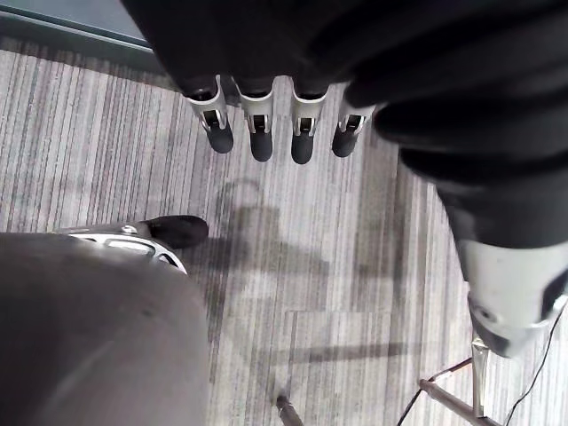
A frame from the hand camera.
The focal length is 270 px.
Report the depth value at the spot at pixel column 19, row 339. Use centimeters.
Close to 9.6cm.
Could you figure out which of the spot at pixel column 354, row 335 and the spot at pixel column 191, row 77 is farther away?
It's the spot at pixel column 354, row 335.
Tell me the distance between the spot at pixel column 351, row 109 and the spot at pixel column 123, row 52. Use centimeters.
About 52.0cm, straight-line.
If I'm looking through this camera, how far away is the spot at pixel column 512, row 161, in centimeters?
Maybe 6.1cm.
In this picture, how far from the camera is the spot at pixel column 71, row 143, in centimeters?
Its depth is about 50.8cm.
